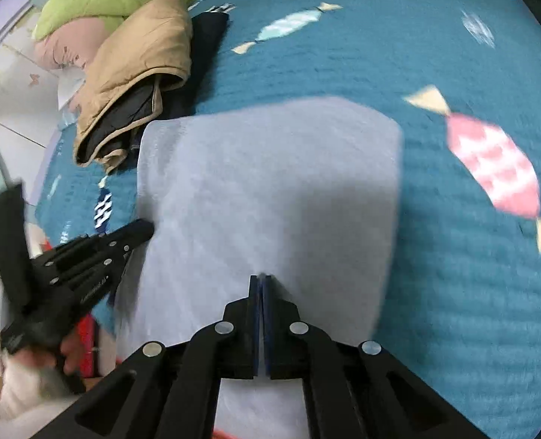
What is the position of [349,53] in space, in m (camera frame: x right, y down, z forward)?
(0.089, -0.184, 0.195)

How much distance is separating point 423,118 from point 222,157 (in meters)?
0.172

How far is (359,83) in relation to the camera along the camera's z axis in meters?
0.182

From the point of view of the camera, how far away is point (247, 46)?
27.5 centimetres

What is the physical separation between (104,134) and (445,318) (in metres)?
0.368

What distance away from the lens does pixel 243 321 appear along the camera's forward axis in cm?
8.5

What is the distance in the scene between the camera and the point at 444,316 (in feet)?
0.362

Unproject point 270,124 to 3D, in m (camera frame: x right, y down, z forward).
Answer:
(0.000, -0.075, 0.171)

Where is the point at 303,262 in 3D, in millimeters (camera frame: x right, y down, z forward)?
(21, 28, 147)

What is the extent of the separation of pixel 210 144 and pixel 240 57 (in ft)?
0.635

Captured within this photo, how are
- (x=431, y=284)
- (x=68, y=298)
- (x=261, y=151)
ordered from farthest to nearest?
(x=261, y=151) > (x=431, y=284) > (x=68, y=298)

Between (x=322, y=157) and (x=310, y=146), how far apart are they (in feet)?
0.044

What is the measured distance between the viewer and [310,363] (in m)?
0.061

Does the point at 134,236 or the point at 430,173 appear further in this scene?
the point at 134,236

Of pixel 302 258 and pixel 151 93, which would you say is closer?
pixel 302 258

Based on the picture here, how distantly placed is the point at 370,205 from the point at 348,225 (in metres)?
0.020

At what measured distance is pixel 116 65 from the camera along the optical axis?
0.186 m

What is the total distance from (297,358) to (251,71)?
30.3 cm

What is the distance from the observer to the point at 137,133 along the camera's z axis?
0.722ft

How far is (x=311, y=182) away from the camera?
153 millimetres

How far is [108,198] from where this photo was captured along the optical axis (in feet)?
1.071

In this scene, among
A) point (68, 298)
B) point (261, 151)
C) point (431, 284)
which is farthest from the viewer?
point (261, 151)

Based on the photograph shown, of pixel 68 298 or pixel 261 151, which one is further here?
pixel 261 151
